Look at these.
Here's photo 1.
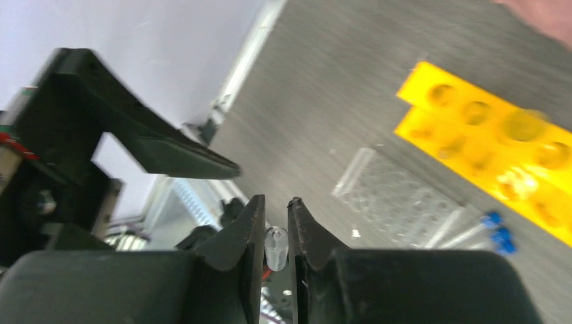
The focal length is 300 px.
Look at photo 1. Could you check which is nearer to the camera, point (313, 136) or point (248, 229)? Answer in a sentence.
In the comparison between point (313, 136) and point (248, 229), the closer to the camera is point (248, 229).
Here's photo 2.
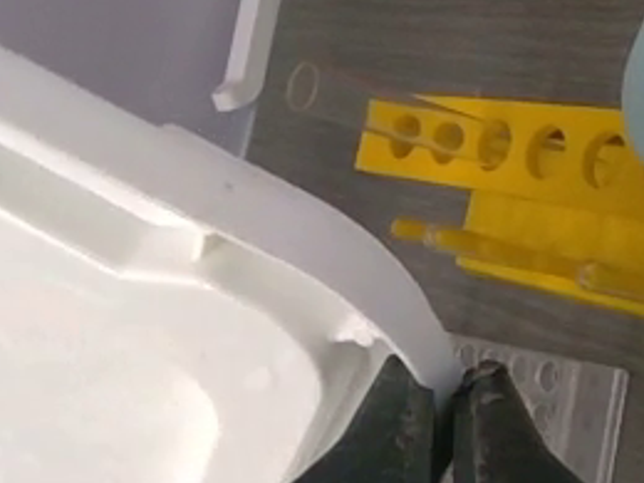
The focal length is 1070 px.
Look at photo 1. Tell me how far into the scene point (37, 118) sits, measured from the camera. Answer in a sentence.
Relative to the camera, point (37, 118) sits at a depth of 13.8 cm.
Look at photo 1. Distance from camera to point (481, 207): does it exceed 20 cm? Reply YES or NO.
YES
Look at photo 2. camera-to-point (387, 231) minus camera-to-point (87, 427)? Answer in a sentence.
The distance from the camera to point (387, 231) minus the distance to point (87, 427) comes out to 45.5 cm.
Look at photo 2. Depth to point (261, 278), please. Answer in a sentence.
The depth of point (261, 278) is 14.1 cm.
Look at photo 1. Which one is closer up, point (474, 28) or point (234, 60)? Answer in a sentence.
For point (474, 28) versus point (234, 60), closer to the camera is point (474, 28).
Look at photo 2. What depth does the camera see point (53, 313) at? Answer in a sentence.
Along the camera's viewing axis, point (53, 313) is 17.2 cm out.
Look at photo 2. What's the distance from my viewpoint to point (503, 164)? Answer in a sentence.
Point (503, 164) sits 43.2 cm from the camera.
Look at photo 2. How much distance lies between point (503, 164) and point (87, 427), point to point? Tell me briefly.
Straight-line distance, point (503, 164) to point (87, 427): 27.4 cm.
